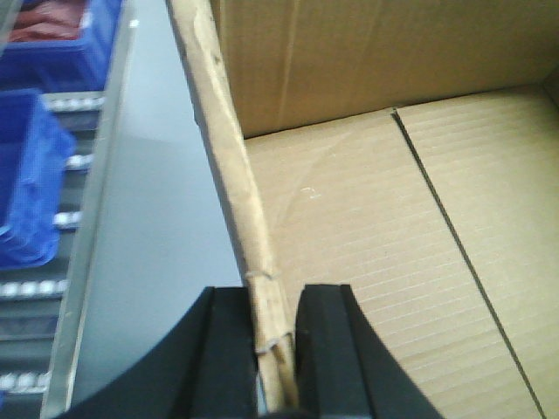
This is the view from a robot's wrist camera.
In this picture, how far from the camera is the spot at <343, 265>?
Approximately 11.5 in.
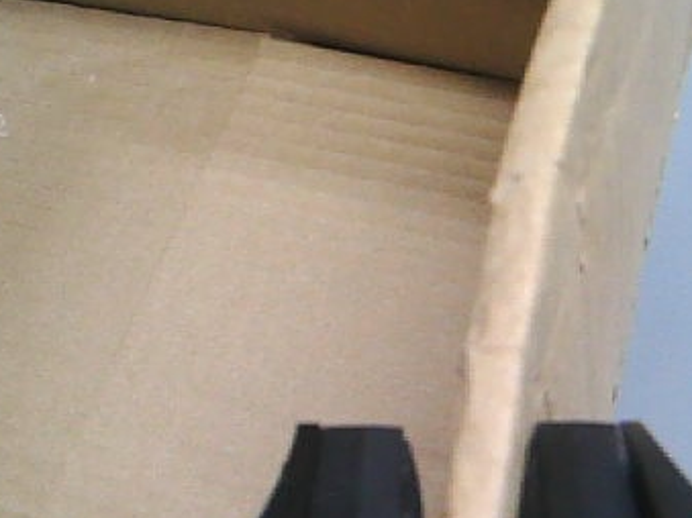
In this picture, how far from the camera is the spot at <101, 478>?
Approximately 12.2 in.
